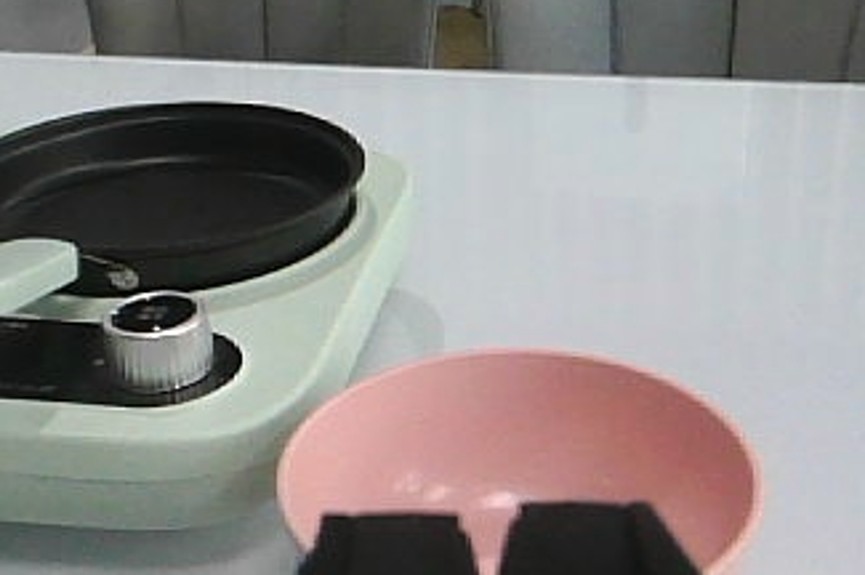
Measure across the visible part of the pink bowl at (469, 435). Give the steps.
Actual size ≈ 13.1 cm
Edges: (277, 484), (753, 457)
Size in the image = √((753 − 277)² + (484 − 457)²) = 477 px
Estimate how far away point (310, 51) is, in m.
1.846
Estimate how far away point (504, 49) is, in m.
1.282
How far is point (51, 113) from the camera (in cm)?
83.8
